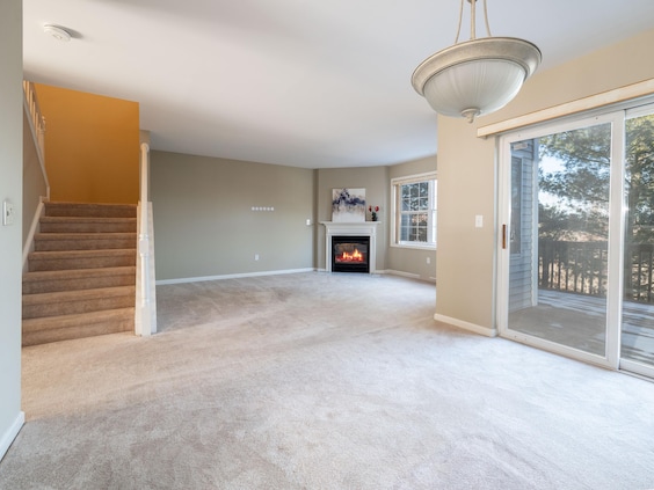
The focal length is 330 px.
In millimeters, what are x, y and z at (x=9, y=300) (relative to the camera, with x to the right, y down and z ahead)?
(-1572, 277, 1693)

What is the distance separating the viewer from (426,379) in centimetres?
227

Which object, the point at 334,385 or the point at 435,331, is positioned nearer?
the point at 334,385

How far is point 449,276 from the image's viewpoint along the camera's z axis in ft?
11.7

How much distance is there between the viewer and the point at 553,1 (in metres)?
1.90

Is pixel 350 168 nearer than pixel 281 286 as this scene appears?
No

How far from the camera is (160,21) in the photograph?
2231mm

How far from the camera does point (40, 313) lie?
3201 mm

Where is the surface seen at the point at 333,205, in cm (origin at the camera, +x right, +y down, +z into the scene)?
(16, -91, 755)

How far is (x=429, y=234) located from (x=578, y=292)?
12.8 feet

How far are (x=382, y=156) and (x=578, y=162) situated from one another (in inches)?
158

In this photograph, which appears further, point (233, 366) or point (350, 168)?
point (350, 168)

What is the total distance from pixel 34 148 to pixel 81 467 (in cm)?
403

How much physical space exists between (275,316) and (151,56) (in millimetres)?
2771

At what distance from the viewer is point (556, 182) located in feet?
8.97

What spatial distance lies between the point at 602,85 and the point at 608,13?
0.55 m

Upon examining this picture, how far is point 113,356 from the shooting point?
2746mm

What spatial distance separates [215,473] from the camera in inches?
56.6

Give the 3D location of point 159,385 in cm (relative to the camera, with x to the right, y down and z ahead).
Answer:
(-112, 94, 225)

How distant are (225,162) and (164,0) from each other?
471 centimetres

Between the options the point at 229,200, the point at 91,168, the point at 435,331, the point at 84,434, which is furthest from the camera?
the point at 229,200

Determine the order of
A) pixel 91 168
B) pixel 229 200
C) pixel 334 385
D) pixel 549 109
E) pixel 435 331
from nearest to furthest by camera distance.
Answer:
pixel 334 385 < pixel 549 109 < pixel 435 331 < pixel 91 168 < pixel 229 200

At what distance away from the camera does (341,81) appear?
10.1ft
